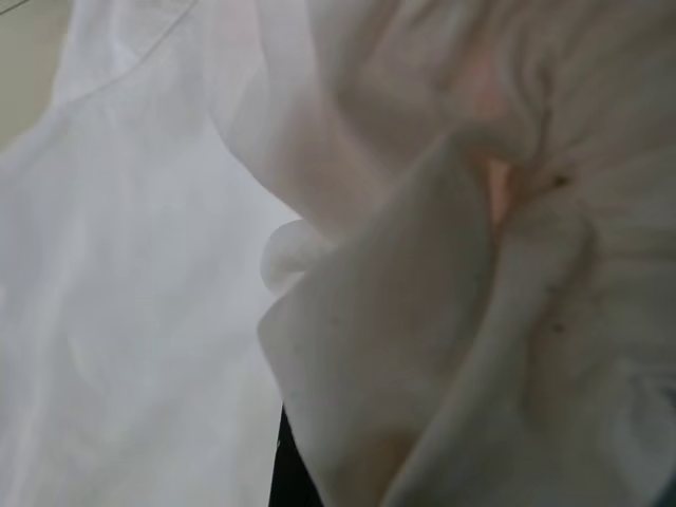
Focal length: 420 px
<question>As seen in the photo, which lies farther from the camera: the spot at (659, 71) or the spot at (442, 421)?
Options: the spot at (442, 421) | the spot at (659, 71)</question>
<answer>the spot at (659, 71)</answer>
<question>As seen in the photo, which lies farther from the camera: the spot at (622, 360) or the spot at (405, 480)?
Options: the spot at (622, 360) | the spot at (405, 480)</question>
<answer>the spot at (622, 360)</answer>
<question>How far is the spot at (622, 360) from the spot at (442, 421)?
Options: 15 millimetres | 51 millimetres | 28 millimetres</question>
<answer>51 millimetres</answer>
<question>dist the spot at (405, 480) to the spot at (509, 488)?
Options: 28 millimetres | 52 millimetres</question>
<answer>28 millimetres</answer>
